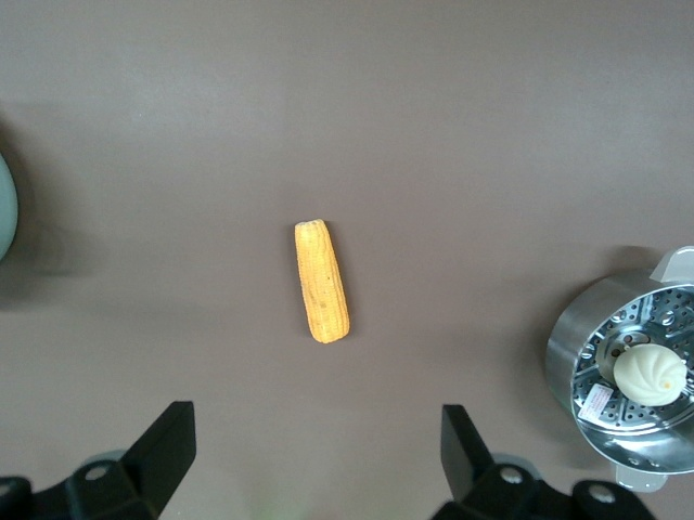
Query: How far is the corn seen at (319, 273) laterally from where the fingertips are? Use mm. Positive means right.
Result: -22
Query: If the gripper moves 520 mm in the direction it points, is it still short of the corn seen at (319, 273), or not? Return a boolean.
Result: false
